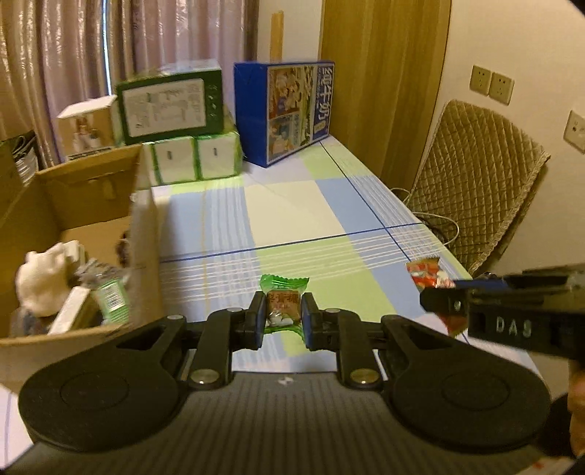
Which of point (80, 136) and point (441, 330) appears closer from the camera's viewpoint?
point (441, 330)

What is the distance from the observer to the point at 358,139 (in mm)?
851

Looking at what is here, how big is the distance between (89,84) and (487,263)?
1.987 metres

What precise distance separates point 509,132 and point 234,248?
0.792 meters

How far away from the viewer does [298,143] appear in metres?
0.645

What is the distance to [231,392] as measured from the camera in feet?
0.179

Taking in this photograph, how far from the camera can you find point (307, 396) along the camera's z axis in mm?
54

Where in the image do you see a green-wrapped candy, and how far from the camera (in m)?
(282,305), 0.144 m

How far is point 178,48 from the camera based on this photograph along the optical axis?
1.093 metres

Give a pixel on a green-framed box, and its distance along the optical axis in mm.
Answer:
[170, 104], 424 mm

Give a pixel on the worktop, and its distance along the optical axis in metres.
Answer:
[293, 208], 0.476 metres

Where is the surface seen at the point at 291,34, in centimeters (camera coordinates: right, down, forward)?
(2.3, -69.5, 77.8)

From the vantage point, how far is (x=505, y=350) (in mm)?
253

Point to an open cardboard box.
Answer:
(73, 227)

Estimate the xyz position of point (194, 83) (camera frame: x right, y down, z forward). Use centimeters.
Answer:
(-16.0, -26.2, 41.3)

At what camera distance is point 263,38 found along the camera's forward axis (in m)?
1.059

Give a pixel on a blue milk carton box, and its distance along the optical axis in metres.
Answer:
(285, 110), 0.549 metres

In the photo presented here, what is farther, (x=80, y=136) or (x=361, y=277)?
(x=80, y=136)

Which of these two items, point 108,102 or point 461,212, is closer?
point 108,102

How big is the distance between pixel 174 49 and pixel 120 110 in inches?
40.67

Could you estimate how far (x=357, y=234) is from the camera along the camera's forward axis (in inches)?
17.00

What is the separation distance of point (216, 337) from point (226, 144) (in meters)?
0.477

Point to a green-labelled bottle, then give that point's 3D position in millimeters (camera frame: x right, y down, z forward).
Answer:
[110,296], at (-184, 68, 238)
